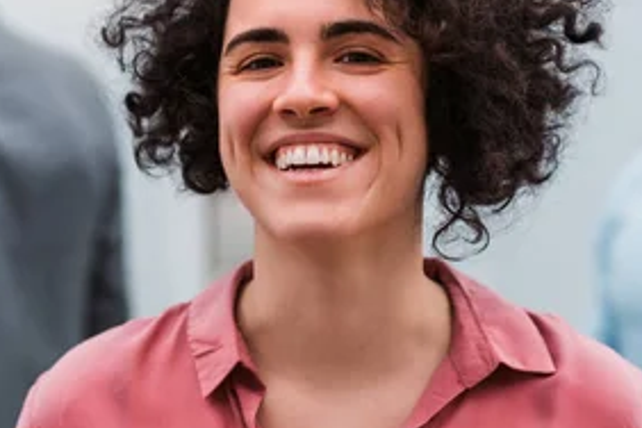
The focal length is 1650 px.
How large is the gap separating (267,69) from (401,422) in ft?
1.01

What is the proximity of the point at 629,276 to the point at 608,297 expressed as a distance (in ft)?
0.30

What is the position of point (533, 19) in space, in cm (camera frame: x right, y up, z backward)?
(18, 17, -140)

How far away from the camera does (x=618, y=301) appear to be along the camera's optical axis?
8.61 ft

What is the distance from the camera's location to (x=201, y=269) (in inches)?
137

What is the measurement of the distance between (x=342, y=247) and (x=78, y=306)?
1.13 meters

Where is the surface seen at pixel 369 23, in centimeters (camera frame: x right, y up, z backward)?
(4, 15, -130)

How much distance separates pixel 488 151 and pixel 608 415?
0.24m

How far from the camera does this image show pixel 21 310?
2296 mm

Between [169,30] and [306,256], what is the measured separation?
0.26 meters

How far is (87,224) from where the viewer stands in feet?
7.83

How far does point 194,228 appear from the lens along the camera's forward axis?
3441mm

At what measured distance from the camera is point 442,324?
4.66 feet

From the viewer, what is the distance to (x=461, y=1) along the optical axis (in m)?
1.33

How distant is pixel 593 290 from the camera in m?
3.18

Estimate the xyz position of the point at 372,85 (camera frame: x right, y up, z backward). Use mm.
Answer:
(40, 101, -1291)

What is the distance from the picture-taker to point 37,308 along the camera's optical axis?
2.33m

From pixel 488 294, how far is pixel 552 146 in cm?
14
